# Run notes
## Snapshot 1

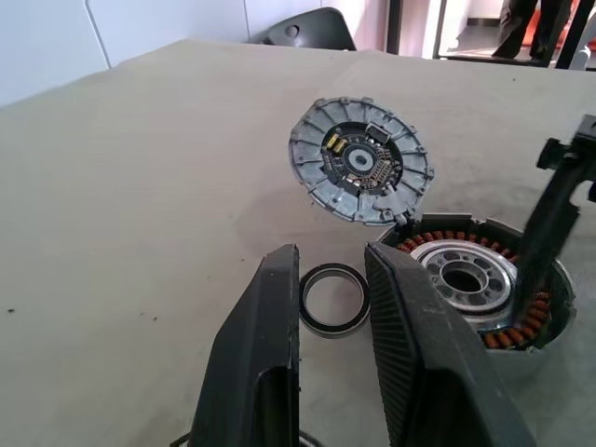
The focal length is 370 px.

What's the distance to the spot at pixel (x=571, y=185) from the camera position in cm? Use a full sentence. The camera is separated from the spot at pixel (x=571, y=185) by 13.3 centimetres.
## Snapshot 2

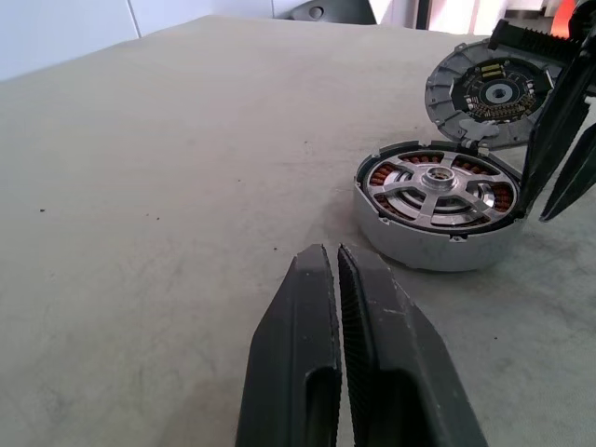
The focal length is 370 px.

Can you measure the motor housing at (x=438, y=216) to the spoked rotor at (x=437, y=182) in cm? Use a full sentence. The distance separating the motor housing at (x=438, y=216) and the spoked rotor at (x=437, y=182) is roughly 2.2 centimetres.
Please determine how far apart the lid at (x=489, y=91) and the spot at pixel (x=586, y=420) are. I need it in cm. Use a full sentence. Going straight from the lid at (x=489, y=91) to the spot at pixel (x=586, y=420) covers 17.7 centimetres.
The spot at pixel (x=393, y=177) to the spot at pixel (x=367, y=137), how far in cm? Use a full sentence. The direct distance between the spot at pixel (x=393, y=177) and the spot at pixel (x=367, y=137) works out to 10.3 centimetres.
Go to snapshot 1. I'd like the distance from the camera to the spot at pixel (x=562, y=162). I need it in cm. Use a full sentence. The camera is separated from the spot at pixel (x=562, y=162) by 13.6 centimetres.
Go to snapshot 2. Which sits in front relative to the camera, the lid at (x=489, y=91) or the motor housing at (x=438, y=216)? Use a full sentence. Measured from the camera, the closer of the lid at (x=489, y=91) and the motor housing at (x=438, y=216) is the motor housing.
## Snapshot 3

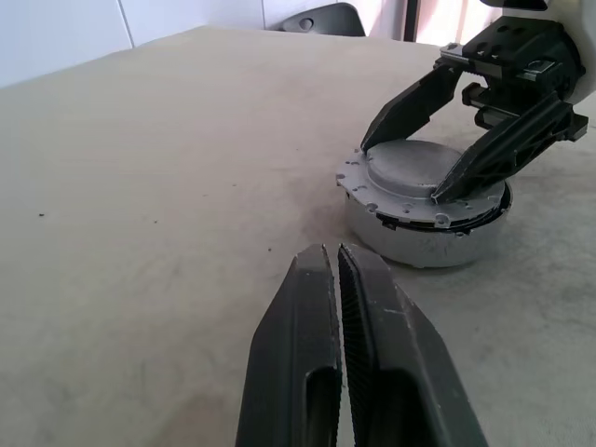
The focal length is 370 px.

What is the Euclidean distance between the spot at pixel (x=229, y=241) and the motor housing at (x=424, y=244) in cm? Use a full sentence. The estimated distance from the motor housing at (x=424, y=244) to the spot at pixel (x=229, y=241) is 11.3 centimetres.
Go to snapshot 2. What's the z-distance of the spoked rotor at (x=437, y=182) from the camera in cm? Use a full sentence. Measured from the camera, the spoked rotor at (x=437, y=182) is 20.1 centimetres away.
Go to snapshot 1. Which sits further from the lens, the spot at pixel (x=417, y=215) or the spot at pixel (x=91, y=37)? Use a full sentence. From the camera's viewpoint, the farther of the spot at pixel (x=91, y=37) and the spot at pixel (x=417, y=215) is the spot at pixel (x=91, y=37).
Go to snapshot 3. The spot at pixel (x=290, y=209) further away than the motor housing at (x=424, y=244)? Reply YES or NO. YES
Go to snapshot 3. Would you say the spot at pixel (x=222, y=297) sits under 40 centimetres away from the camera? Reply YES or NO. YES
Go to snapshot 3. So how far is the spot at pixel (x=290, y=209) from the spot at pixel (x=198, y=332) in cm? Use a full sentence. Measured in 3D, the distance from the spot at pixel (x=290, y=209) to the spot at pixel (x=198, y=332) is 10.5 centimetres.
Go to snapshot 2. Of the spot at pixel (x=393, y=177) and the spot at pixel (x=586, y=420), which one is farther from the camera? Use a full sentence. Between the spot at pixel (x=586, y=420) and the spot at pixel (x=393, y=177), the object deeper in the scene is the spot at pixel (x=393, y=177).
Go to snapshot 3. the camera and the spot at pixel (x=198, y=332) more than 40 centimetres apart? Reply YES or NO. NO
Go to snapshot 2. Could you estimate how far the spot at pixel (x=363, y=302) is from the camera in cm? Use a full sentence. The camera sees the spot at pixel (x=363, y=302) at a depth of 7.1 centimetres.
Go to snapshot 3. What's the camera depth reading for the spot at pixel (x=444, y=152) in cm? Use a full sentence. Relative to the camera, the spot at pixel (x=444, y=152) sits at a depth of 22.0 centimetres.
